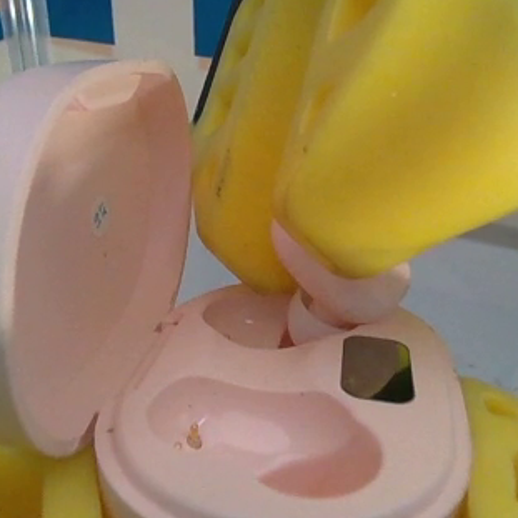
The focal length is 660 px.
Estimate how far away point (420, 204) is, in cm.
7.1
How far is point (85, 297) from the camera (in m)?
0.076
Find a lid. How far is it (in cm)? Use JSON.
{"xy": [57, 229], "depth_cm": 7.0}
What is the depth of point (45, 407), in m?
0.065
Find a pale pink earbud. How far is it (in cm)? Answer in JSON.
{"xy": [332, 303], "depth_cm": 8.3}
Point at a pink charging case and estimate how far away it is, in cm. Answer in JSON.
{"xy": [242, 462], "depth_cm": 6.8}
